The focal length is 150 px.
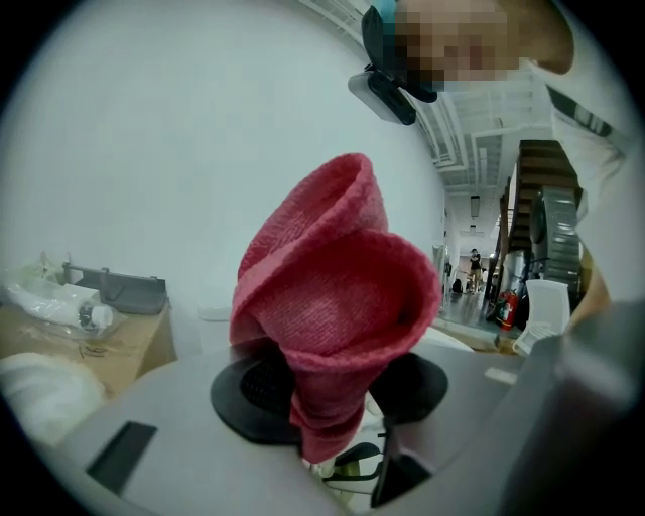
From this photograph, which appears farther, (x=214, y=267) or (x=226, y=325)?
(x=214, y=267)

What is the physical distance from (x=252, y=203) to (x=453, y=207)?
459.6cm

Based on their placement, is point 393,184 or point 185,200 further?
point 393,184

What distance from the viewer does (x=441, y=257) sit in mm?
1847

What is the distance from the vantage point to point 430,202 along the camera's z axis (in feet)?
5.574

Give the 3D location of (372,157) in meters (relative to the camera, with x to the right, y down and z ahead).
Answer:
(0.306, -0.628, 0.834)

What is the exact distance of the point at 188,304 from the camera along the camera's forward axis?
1.160 feet

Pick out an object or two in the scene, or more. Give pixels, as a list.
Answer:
- pink cloth (338,302)

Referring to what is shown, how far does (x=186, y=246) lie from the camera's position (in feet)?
1.134

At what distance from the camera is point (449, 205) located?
281.7cm

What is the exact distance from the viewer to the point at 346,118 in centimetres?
66.7

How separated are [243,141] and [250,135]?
1.46 inches

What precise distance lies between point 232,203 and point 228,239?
0.373 ft

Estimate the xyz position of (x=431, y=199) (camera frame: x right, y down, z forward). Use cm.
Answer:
(147.3, -79.5, 174.5)

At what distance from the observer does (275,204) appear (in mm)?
505

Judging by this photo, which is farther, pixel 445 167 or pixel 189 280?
pixel 445 167

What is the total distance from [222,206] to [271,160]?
9.32 inches

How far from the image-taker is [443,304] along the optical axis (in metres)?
1.836
